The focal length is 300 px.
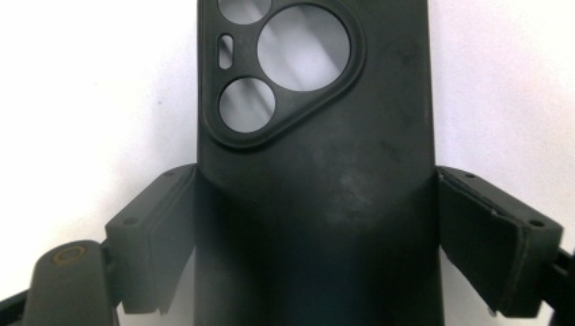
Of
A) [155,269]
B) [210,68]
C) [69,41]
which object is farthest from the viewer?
[69,41]

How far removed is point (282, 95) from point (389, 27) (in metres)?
0.036

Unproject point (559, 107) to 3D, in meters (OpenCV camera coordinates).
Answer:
(0.098, -0.020, 0.105)

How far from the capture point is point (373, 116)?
79mm

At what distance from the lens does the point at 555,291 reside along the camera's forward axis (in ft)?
0.193

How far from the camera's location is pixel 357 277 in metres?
0.078

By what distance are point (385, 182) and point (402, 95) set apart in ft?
0.079

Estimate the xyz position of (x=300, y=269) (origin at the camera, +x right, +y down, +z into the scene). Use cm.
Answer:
(0.4, 2.8, 7.9)

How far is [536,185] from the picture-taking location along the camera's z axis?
0.103m

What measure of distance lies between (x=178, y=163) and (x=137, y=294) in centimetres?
5.2

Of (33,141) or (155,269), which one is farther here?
(33,141)

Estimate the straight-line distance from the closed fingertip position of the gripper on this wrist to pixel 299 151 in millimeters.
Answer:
35

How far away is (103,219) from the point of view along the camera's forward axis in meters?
0.104

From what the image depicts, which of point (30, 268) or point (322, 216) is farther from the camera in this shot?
point (30, 268)

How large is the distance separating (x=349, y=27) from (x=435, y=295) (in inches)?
3.01

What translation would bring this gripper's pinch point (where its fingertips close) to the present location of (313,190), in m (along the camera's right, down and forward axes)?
(-0.002, 0.001, -0.034)

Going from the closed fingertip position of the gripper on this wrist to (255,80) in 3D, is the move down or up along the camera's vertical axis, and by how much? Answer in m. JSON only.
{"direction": "up", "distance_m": 0.035}

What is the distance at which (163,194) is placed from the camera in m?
0.070

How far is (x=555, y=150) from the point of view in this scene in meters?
0.104

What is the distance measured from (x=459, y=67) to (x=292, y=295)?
97mm

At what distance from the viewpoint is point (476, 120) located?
0.105 meters

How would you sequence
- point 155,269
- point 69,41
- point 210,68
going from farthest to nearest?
point 69,41 > point 210,68 > point 155,269

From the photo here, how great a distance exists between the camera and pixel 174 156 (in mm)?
106

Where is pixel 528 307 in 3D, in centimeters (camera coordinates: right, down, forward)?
(5.2, 3.1, 6.3)

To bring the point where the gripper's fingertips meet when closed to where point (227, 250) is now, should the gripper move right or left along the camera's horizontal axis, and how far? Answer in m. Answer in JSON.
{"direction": "left", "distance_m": 0.025}

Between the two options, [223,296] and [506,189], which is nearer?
[223,296]

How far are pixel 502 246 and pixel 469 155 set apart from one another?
0.050 meters
